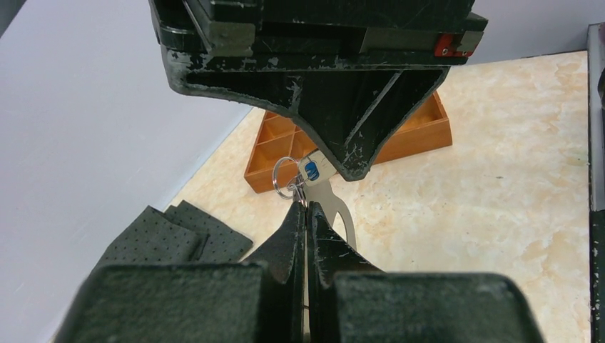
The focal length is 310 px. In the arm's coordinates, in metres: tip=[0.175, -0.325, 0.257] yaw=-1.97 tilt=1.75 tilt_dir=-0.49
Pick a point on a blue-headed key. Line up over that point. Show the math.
Blue-headed key: at (311, 169)
Going straight down, the gripper lands: below the image
Error right in the image ≈ 0.006 m
Error up in the image ≈ 0.019 m
Image right, in the arm's axes = (cos(yaw), sin(yaw)) = (cos(-1.97), sin(-1.97)) = (-0.389, -0.921)
Image up, in the arm's axes = (-sin(yaw), cos(yaw)) = (0.921, -0.389)
Move = error right × image right + error up × image up = 0.006 × (-0.389, -0.921) + 0.019 × (0.921, -0.389) = (0.015, -0.013) m
New position = tip + move = (0.175, -0.325) + (0.015, -0.013) = (0.190, -0.338) m
Length of the move = √(0.015² + (-0.013)²) = 0.01985 m
Lined up before moving (within 0.02 m)? 0.01985 < 0.02, so yes
